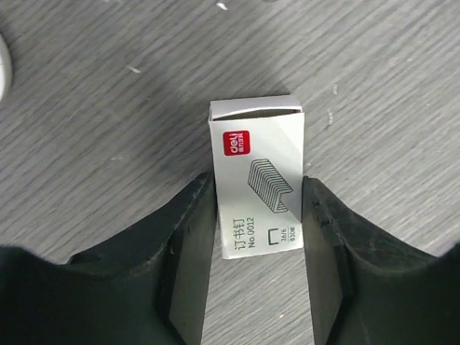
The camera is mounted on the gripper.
**What is the fingertip distance to the tiny white box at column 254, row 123?**
3.0 cm.

